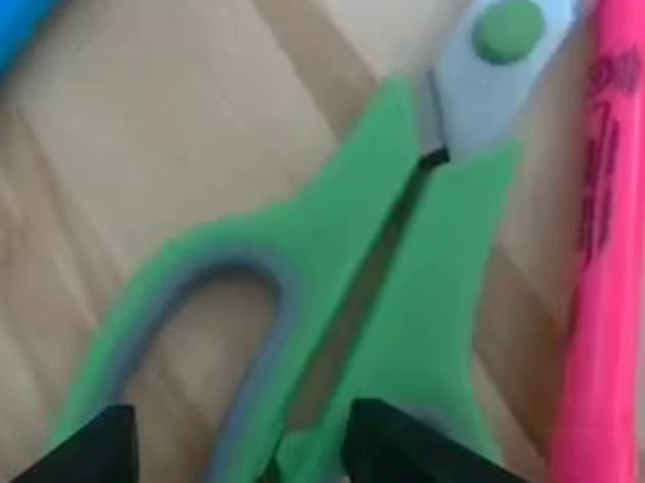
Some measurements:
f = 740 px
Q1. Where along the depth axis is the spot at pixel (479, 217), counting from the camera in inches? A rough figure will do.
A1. 5

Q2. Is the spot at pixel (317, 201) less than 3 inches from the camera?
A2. No

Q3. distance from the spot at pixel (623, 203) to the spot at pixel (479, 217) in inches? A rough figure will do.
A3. 1

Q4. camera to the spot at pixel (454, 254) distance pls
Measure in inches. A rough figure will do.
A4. 5

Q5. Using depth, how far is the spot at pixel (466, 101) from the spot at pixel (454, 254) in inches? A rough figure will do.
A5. 1

